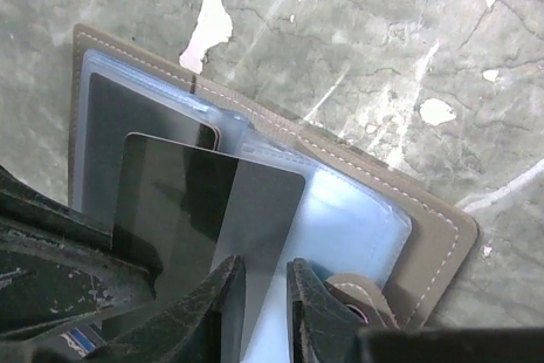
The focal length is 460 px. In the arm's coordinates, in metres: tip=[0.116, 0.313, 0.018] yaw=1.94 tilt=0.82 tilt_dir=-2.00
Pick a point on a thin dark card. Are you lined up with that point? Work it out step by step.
Thin dark card: pixel (195, 207)
Spot straight below the gripper: (277, 261)
Gap right in the picture: about -0.021 m
Gap up in the picture: about 0.017 m
Picture right, in the arm's axes = (cos(yaw), sin(yaw)) = (cos(1.94), sin(1.94)) = (-0.361, 0.933)
Picture up, in the arm's axes = (-sin(yaw), cos(yaw)) = (-0.933, -0.361)
Move = gap right * picture right + gap up * picture up = -0.021 * (-0.361, 0.933) + 0.017 * (-0.933, -0.361) = (-0.008, -0.026) m
Goal = tip + move = (0.116, 0.313) + (-0.008, -0.026) = (0.108, 0.287) m
Length of the move = sqrt((-0.008)^2 + (-0.026)^2) = 0.027 m
Lined up (within 0.02 m)? 0.027 >= 0.02, so no
